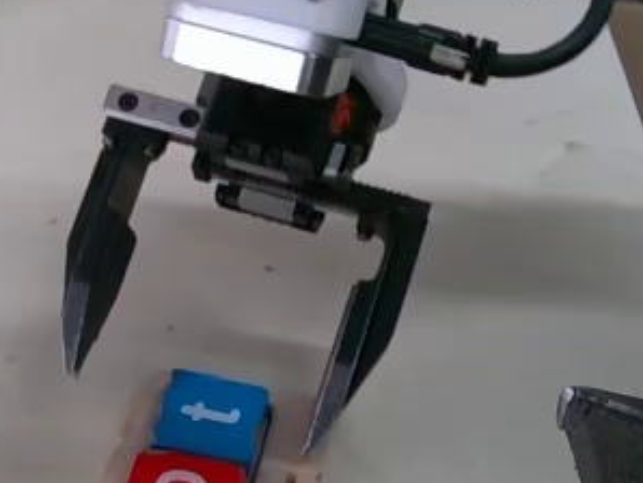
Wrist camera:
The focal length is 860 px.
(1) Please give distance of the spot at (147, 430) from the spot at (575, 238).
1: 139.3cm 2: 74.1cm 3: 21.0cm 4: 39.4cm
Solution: 3
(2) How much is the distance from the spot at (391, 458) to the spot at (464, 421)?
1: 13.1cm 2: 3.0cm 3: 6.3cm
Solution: 2
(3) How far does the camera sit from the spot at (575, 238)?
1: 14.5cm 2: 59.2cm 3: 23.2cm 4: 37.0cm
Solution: 4
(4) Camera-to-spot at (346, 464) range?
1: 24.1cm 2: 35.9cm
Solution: 1
